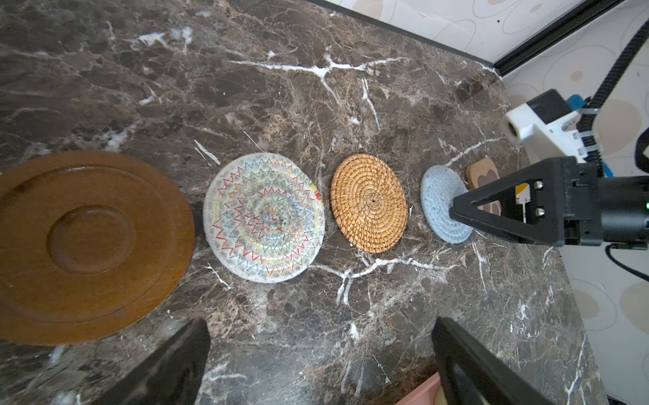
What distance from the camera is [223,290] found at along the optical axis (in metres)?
0.17

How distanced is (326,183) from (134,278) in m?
0.17

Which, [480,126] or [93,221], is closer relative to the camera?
[93,221]

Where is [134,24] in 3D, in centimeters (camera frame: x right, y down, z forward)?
(-15.4, -13.7, 18.6)

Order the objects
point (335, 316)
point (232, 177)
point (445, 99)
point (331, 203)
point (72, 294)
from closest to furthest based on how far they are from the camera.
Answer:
point (72, 294) → point (232, 177) → point (335, 316) → point (331, 203) → point (445, 99)

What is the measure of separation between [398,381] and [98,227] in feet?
0.92

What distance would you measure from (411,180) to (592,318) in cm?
56.8

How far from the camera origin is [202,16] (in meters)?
0.21

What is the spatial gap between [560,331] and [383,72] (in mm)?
516

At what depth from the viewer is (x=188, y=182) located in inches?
7.09

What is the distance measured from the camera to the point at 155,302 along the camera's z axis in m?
0.15

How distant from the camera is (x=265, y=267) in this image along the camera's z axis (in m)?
0.19

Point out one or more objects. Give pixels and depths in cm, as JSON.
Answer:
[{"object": "brown wooden disc", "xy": [88, 245], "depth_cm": 14.0}]

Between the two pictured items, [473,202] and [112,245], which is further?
[473,202]

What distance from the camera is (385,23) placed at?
1.209 feet

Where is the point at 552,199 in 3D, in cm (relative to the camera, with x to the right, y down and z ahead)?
(18.4, -0.3, 18.1)

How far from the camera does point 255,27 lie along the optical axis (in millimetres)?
240

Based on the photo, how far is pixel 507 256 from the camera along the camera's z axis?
372 mm
